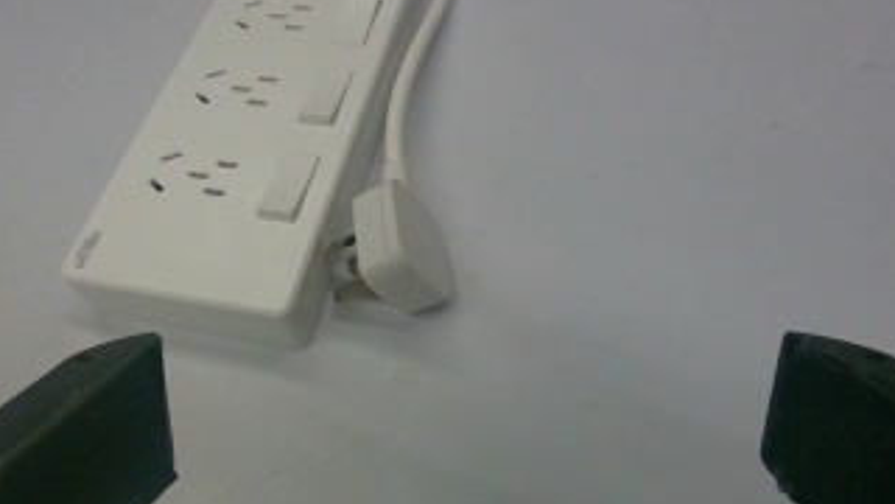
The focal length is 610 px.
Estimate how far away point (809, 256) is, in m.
0.205
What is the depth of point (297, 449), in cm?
19.1
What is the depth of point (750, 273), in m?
0.204
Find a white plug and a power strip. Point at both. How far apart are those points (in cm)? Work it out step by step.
White plug: at (401, 270), depth: about 18.4 cm
Power strip: at (216, 219), depth: about 20.7 cm
Offset across the image: about 6.6 cm
Depth offset = 20.7 - 18.4 = 2.3 cm
Distance = sqrt(offset across the image^2 + depth offset^2) = sqrt(6.6^2 + 2.3^2) = 7.0 cm
